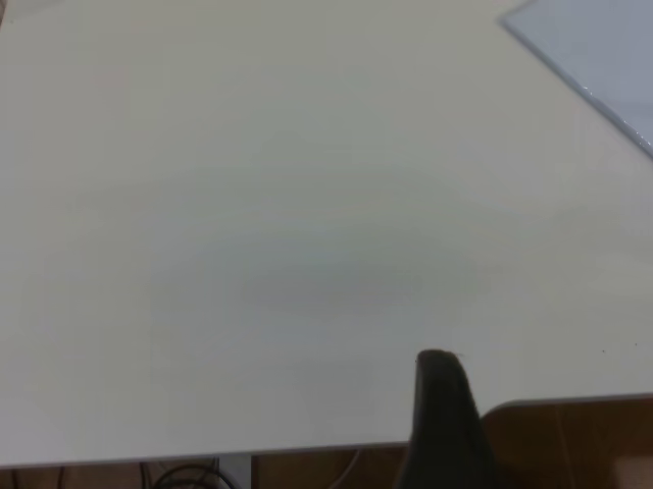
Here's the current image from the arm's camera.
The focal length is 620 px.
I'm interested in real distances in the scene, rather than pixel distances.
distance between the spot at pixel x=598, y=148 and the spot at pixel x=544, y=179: 6.0 centimeters
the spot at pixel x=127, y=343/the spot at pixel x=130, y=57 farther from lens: The spot at pixel x=130, y=57
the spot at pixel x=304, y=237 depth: 51.5 centimeters
